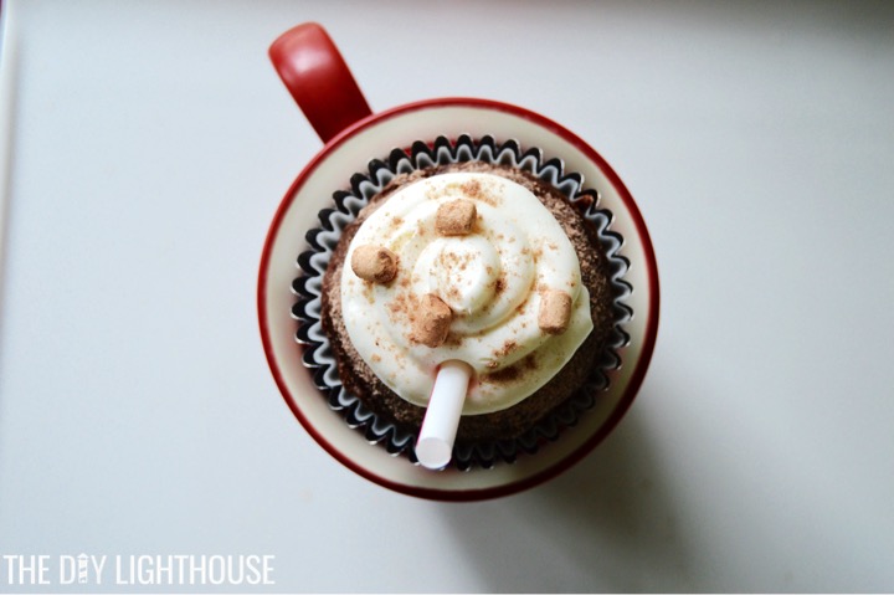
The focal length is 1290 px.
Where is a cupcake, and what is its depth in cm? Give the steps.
Location: (462, 296)
Endpoints: (298, 296), (623, 296)
Span in pixels = 623 - 298 = 325 px
True span ≈ 6.7 cm
Distance = focal length × true span / span in pixels = 1290 × 6.7 / 325 = 26.6 cm
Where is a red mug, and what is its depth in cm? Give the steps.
Location: (354, 154)
Endpoints: (287, 31), (559, 471)
Span in pixels = √((559 - 287)² + (471 - 31)²) = 517 px
True span ≈ 11.3 cm
Distance = focal length × true span / span in pixels = 1290 × 11.3 / 517 = 28.2 cm
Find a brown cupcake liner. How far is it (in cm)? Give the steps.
Location: (349, 213)
Endpoints: (302, 344), (620, 237)
Span in pixels = √((620 - 302)² + (344 - 237)²) = 336 px
True span ≈ 7.4 cm
Distance = focal length × true span / span in pixels = 1290 × 7.4 / 336 = 28.4 cm
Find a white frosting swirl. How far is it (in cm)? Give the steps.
Location: (468, 287)
Endpoints: (344, 267), (590, 317)
Span in pixels = √((590 - 344)² + (317 - 267)²) = 251 px
True span ≈ 5.1 cm
Distance = focal length × true span / span in pixels = 1290 × 5.1 / 251 = 26.2 cm
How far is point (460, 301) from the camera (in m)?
0.26
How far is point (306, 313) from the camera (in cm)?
28.8
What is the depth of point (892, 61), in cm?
33.8
